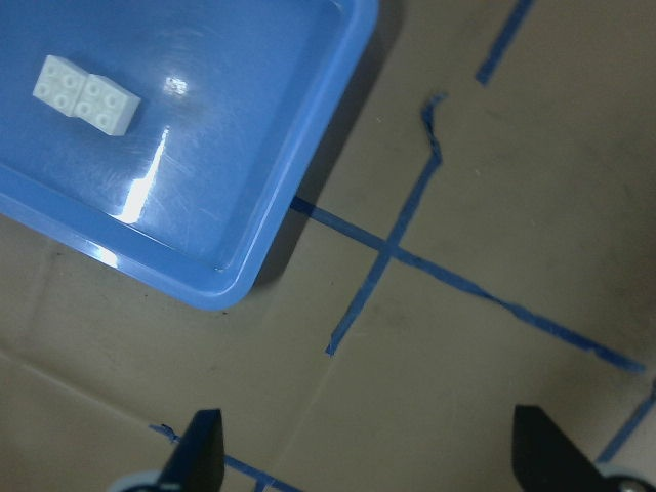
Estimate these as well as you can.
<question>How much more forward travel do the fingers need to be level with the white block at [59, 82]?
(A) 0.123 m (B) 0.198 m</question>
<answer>(B)</answer>
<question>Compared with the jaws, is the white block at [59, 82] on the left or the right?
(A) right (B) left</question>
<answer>(B)</answer>
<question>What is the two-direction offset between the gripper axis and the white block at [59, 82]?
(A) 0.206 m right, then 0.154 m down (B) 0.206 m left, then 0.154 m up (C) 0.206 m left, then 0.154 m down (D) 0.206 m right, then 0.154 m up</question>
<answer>(B)</answer>
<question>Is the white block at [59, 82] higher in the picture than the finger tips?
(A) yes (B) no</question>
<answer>(A)</answer>
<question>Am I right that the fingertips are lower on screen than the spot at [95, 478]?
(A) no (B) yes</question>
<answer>(A)</answer>
